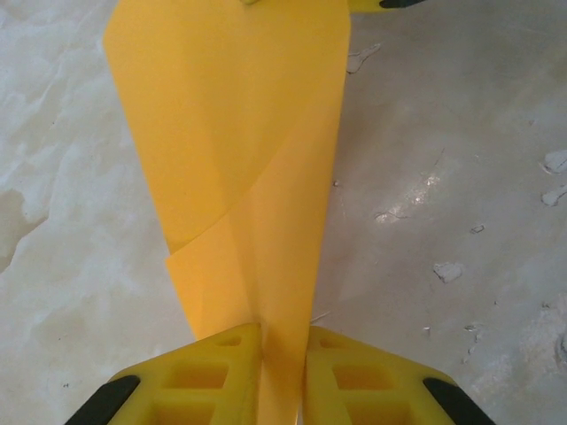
Prompt: Which has the larger depth value, the surface at (334,99) or the surface at (227,337)?
Response: the surface at (334,99)

Prompt: Can you see whether the surface at (85,214) or the surface at (516,28) is farther from the camera?
Response: the surface at (85,214)

Prompt: What depth does the camera see the surface at (314,33) at, in cm?
Response: 11.4cm

Prompt: How far away does the surface at (182,182) sit from the point where this was shot, in cm?
Response: 12.8cm

